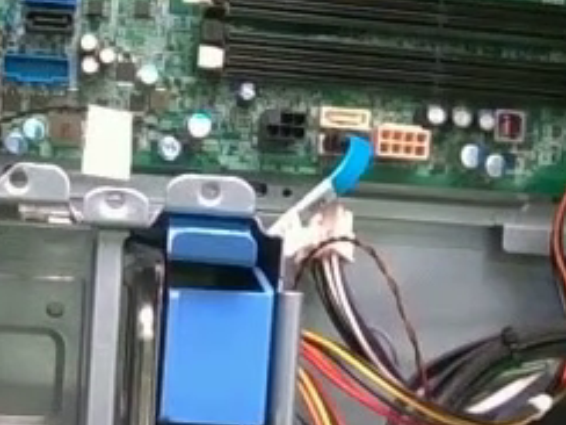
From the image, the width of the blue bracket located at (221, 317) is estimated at 2.1 cm.
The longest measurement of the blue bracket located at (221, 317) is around 4.0 cm.
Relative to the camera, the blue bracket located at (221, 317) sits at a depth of 17.8 cm.
